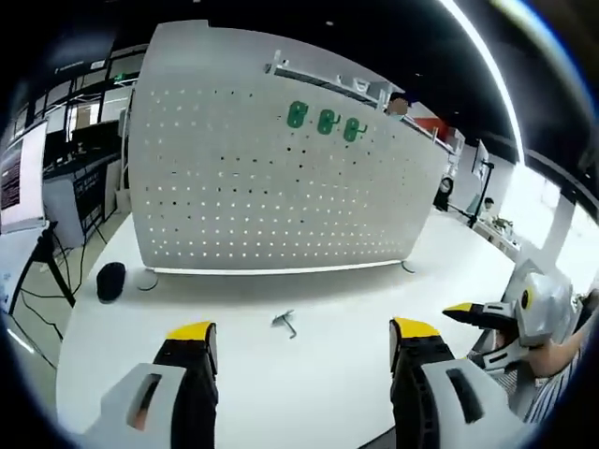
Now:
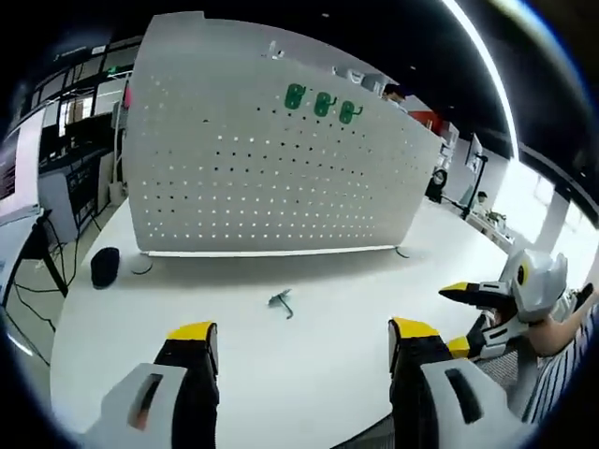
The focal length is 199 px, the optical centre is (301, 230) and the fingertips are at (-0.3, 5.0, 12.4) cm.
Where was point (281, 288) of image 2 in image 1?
[284, 307]
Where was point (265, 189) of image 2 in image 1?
[269, 209]
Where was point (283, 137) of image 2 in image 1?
[286, 156]
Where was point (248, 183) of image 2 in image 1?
[251, 203]
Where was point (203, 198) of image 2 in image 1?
[206, 218]
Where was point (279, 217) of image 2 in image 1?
[283, 236]
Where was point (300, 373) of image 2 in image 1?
[302, 391]
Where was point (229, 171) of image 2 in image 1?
[232, 191]
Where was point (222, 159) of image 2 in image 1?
[225, 179]
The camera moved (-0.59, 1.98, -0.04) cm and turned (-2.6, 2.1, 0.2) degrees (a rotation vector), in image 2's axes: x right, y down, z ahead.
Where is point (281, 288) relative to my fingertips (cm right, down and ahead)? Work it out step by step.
Match in image 1: (284, 307)
Lens distortion: small
Without the rotation = (284, 307) rotated by (2.6, -2.1, -0.2) degrees = (277, 297)
Shift in y = 297 − 288 = 9 px, too small to triangulate
Estimated depth ≈ 34.6 cm
Right of the camera ≈ -3.6 cm
Down from the camera ≈ 10.4 cm
From the fingertips = (right, down, depth) − fingertips = (-3.6, 10.4, 34.6) − (-0.3, 5.0, 12.4) = (-3.3, 5.4, 22.2) cm
If I closed now, would that point be between the fingertips? no
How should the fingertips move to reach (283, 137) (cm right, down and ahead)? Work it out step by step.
Match in image 1: (286, 156)
Lens distortion: small
Without the rotation = (286, 156) rotated by (2.6, -2.1, -0.2) degrees = (278, 145)
Shift in y = 145 − 137 = 8 px, too small to triangulate
Estimated depth ≈ 29.8 cm
Right of the camera ≈ -3.0 cm
Down from the camera ≈ -15.3 cm
From the fingertips = (right, down, depth) − fingertips = (-3.0, -15.3, 29.8) − (-0.3, 5.0, 12.4) = (-2.7, -20.3, 17.4) cm
If I closed now, would that point be between the fingertips? no
